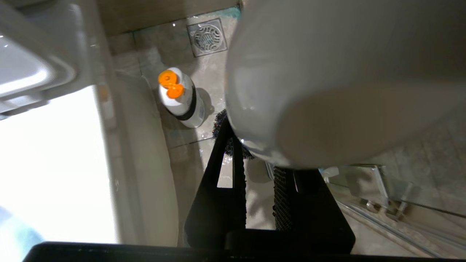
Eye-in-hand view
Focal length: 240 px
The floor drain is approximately 3.8 inches in width.
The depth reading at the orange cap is 14.8 inches.
